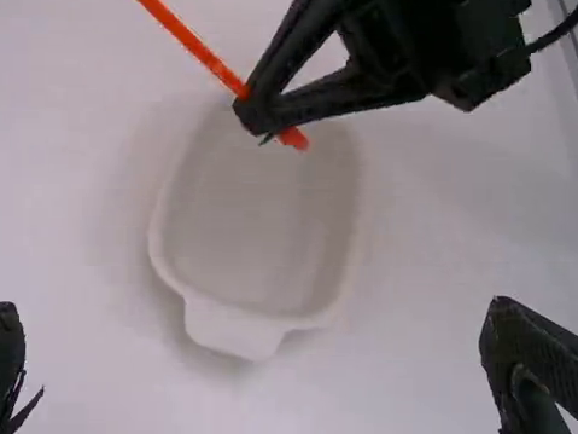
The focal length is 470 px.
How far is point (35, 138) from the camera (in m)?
0.38
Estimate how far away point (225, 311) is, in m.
0.28
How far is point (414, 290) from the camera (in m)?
0.36
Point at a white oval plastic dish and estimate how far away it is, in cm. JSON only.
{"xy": [250, 239], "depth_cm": 36.0}
